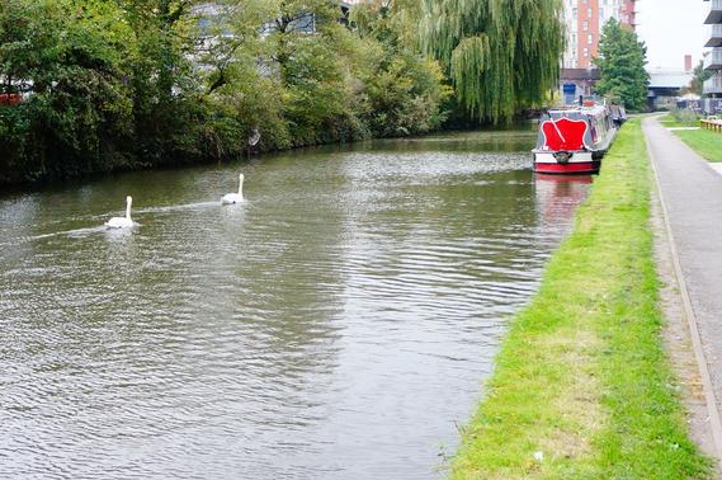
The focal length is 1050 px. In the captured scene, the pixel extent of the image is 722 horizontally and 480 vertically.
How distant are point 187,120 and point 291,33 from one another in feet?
39.9

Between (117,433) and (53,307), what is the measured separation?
15.5 feet

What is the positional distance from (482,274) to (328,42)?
36761mm

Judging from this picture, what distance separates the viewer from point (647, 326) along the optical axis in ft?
30.3

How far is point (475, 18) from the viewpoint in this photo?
58.1 m

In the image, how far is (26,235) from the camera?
17.8 metres

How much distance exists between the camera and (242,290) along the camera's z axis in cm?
1265

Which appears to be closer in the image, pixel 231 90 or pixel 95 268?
pixel 95 268

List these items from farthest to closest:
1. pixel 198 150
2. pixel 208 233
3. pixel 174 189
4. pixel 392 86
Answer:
1. pixel 392 86
2. pixel 198 150
3. pixel 174 189
4. pixel 208 233

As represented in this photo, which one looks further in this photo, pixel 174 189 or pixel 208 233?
pixel 174 189

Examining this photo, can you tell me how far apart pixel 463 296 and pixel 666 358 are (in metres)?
4.08

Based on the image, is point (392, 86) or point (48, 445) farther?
point (392, 86)

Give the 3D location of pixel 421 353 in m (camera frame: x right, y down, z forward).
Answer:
(0.54, 1.01, 9.44)

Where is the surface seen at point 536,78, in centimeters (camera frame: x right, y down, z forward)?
(991, -917, 5927)

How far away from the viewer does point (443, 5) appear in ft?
191

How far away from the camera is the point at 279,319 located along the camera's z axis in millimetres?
11063

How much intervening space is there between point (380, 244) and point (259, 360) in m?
7.37

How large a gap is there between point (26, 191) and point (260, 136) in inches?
684

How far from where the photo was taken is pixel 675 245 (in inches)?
561

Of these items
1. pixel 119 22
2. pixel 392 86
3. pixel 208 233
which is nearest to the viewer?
pixel 208 233

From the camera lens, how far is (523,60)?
59.0 meters

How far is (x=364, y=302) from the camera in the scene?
11.8 metres

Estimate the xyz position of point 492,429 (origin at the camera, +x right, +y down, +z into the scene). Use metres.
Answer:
(0.83, 1.19, 6.70)
